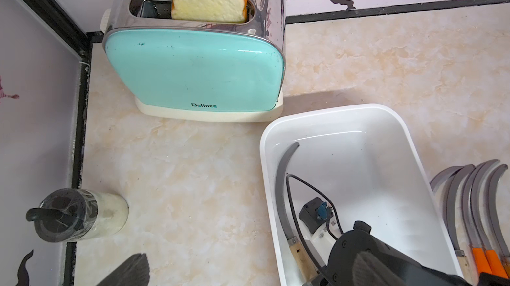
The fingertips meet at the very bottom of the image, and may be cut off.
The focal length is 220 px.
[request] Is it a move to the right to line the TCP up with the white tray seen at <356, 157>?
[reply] yes
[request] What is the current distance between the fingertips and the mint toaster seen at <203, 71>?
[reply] The gap is 0.243 meters.
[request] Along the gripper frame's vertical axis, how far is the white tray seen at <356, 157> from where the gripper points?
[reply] Shift 0.122 meters down.
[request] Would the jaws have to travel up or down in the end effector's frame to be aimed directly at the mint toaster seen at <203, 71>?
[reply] Go up.
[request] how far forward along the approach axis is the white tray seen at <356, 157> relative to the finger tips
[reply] Estimated 0.296 meters.
